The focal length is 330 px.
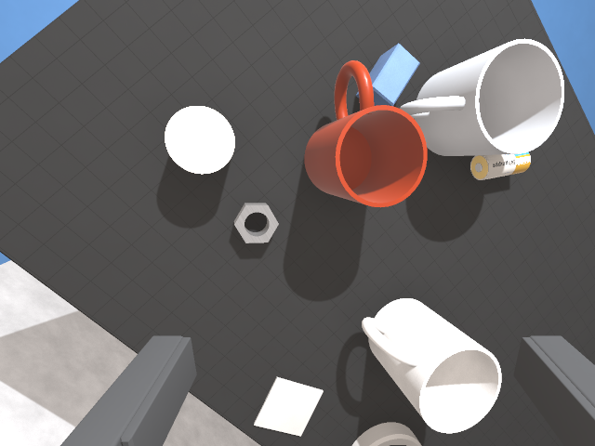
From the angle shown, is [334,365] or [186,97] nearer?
[186,97]

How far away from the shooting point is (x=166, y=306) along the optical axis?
292mm

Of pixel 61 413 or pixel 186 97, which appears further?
pixel 61 413

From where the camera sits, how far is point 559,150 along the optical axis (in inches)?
13.69

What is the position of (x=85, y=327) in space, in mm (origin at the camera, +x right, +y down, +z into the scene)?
(-514, 257, 834)

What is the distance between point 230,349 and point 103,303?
11.4 centimetres

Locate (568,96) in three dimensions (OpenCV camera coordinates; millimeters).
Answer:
(296, -138, 338)

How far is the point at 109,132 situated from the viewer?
0.853ft

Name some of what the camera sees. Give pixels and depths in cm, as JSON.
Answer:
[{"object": "nut", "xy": [259, 234], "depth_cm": 28.5}, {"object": "cylinder", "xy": [199, 139], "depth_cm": 23.1}, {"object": "tile", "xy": [288, 407], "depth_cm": 33.1}, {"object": "block", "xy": [391, 75], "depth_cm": 26.0}, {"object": "battery", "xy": [498, 165], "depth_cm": 30.5}, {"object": "mug", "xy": [367, 148], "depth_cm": 29.9}]

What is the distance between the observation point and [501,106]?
29.8 cm

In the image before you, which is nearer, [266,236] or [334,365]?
[266,236]

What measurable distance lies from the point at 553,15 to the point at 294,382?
138.4 centimetres

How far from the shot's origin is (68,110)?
25.2cm

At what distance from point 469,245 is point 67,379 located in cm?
78.3

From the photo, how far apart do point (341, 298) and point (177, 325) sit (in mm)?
154

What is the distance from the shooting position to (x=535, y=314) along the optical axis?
381mm

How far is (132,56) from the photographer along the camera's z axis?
0.254m

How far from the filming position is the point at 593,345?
412 millimetres
